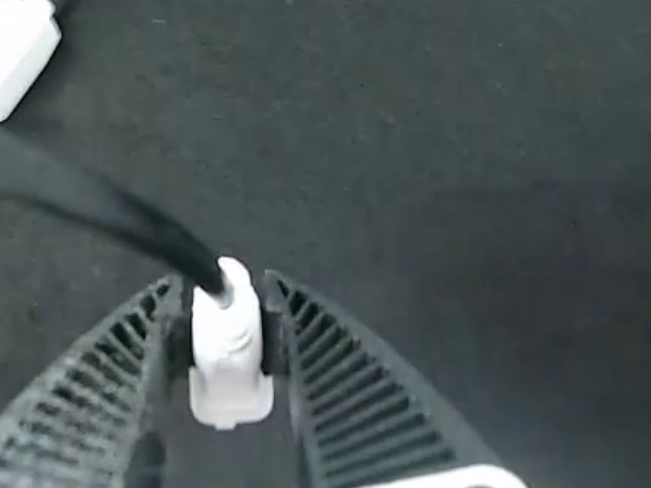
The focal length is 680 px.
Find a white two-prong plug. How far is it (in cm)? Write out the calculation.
Location: (229, 360)
Edges: (192, 343), (262, 343)
Span in the image = 262 − 192 = 70 px
Physical span ≈ 1.2 cm
Distance from the camera = focal length × physical span ÷ span in the image = 680 × 1.2 ÷ 70 = 11.7 cm
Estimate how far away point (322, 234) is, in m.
0.257
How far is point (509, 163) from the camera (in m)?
0.264
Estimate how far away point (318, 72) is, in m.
0.283
